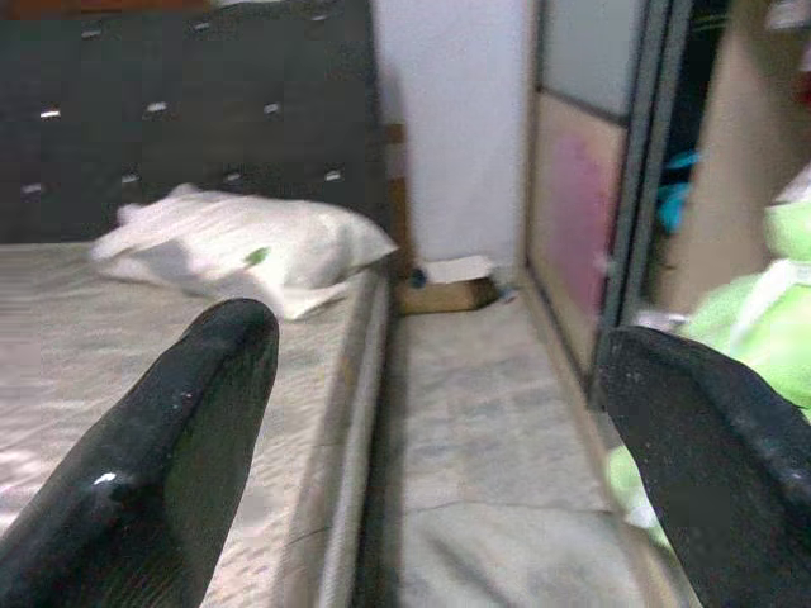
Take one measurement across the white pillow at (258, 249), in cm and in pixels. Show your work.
Actual size: about 54.9 cm
Opposite edges: (118, 216), (351, 272)
Apparent size = sqrt((351 - 118)^2 + (272 - 216)^2) = 240 px
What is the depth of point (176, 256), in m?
1.03
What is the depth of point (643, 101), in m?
0.87
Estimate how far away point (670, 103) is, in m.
0.86
